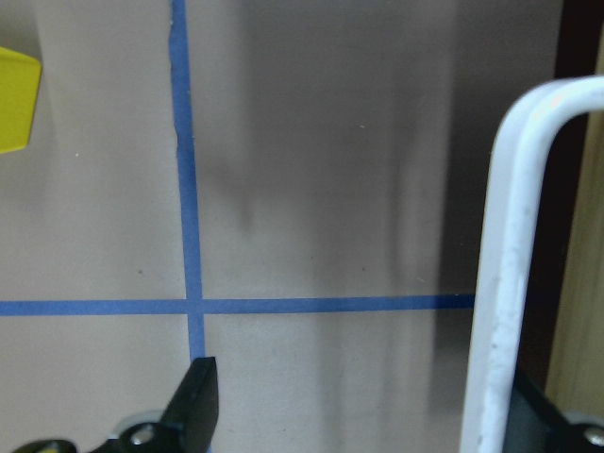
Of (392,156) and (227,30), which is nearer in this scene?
(227,30)

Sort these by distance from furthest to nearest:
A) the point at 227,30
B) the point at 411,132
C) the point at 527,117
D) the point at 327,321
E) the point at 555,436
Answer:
the point at 327,321
the point at 411,132
the point at 227,30
the point at 527,117
the point at 555,436

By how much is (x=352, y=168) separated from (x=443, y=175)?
2.15 inches

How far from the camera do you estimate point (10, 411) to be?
0.28 m

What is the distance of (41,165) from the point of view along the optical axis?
0.794ft

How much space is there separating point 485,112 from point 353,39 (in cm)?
8.7

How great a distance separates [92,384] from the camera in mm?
280

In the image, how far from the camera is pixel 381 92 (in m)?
0.24

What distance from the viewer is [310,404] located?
29.5 centimetres

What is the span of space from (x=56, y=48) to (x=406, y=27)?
0.18 meters

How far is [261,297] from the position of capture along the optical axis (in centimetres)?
27.3

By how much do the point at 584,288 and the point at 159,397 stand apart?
0.25m

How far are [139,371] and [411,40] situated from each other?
0.26m

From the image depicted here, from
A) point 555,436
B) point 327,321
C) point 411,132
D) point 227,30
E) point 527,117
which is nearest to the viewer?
point 555,436

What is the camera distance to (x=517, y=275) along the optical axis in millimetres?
134

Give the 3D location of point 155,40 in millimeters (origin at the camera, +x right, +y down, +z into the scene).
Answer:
(-78, -99, 229)

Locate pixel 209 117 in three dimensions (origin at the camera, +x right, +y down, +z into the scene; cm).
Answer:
(-5.3, -6.1, 24.2)

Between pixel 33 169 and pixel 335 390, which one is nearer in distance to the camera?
pixel 33 169

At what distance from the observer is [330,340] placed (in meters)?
0.28

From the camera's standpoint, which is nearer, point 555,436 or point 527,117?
point 555,436

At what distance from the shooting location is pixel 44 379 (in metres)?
0.28

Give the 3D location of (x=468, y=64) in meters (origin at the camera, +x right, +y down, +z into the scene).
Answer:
(0.092, -0.092, 0.245)

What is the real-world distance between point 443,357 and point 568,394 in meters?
0.11
